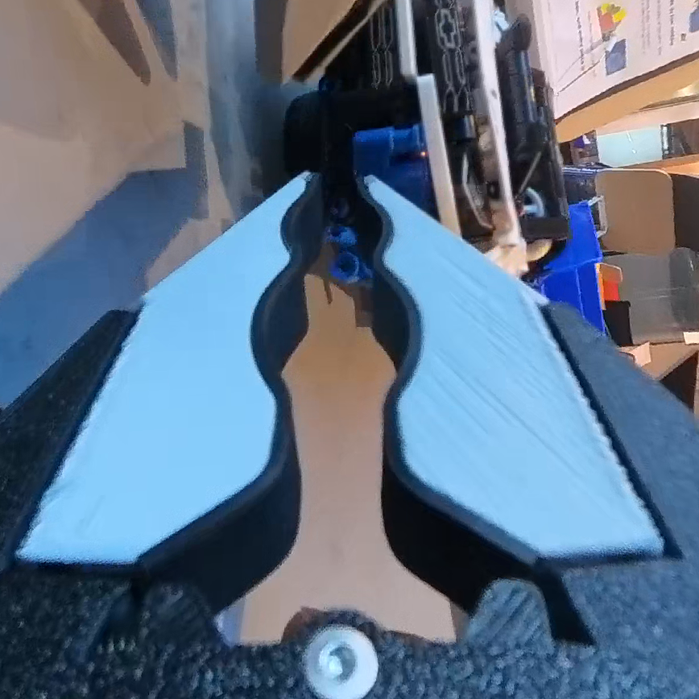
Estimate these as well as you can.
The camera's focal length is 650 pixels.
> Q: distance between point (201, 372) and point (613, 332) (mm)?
5002 mm.
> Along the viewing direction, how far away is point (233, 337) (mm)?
91 mm.
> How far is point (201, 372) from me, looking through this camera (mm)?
86 mm.
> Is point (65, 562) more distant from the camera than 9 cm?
No.
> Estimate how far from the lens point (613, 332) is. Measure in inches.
185.2 in.
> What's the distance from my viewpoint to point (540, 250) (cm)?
28.9 cm.
